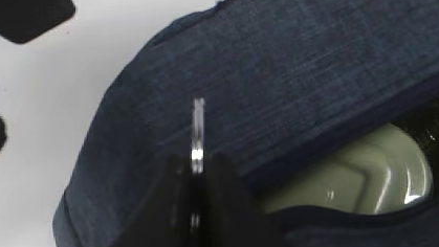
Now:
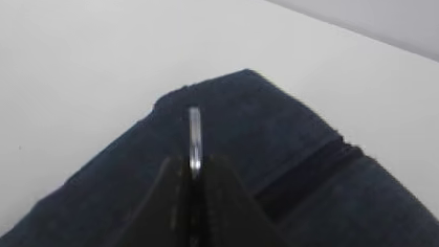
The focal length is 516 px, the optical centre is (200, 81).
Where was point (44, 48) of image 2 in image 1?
out of view
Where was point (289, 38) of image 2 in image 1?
out of view
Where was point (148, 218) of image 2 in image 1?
on the gripper
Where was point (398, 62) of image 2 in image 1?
out of view
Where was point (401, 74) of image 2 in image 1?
out of view
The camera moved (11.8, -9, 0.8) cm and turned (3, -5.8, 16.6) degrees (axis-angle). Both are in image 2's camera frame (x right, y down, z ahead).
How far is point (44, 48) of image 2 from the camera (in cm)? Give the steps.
In image 1: out of view, so can't triangulate
Estimated depth: about 45.0 cm
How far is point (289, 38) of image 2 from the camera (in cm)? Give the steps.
In image 1: out of view, so can't triangulate
Estimated depth: about 45.2 cm
